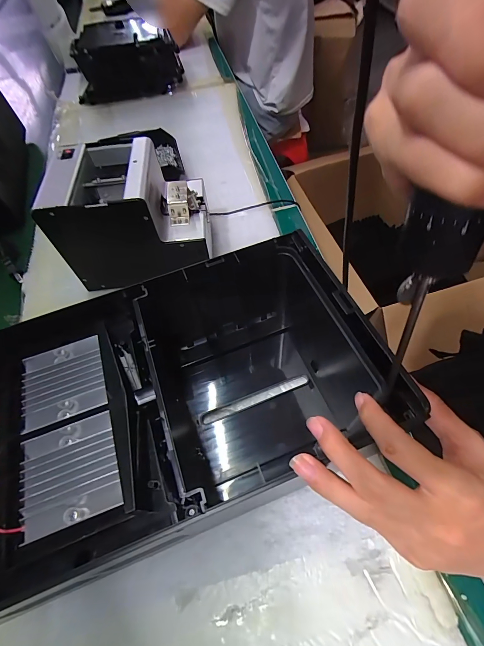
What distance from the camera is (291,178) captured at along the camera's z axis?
43.07 inches

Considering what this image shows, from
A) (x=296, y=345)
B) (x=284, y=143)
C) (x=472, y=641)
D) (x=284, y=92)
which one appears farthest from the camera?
(x=284, y=143)

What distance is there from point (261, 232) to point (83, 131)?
527 millimetres

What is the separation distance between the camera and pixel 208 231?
0.45 m

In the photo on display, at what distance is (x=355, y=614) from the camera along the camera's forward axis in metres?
0.26

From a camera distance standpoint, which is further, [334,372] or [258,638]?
[334,372]

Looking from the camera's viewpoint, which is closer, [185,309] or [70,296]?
[185,309]

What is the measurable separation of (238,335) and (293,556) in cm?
22.4

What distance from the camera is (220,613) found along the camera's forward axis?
0.856 ft

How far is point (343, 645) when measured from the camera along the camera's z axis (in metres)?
0.24

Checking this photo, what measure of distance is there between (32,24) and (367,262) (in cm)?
146.9

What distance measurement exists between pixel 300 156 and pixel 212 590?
4.424ft

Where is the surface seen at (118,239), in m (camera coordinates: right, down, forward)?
(-0.148, -0.101, 0.382)

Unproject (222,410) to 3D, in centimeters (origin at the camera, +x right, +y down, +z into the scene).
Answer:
(-2.2, 9.6, 35.0)

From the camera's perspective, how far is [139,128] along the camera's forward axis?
2.342ft

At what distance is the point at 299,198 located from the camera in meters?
1.06

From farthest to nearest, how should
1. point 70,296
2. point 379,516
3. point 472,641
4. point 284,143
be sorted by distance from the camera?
point 284,143
point 70,296
point 472,641
point 379,516

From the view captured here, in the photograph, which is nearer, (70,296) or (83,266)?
(83,266)

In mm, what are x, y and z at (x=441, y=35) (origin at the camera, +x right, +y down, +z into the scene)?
(59, -86, 95)

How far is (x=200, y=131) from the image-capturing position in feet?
2.12

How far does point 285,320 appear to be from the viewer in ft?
1.28

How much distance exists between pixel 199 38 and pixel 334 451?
1.20 metres

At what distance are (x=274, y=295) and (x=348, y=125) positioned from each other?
187.1cm
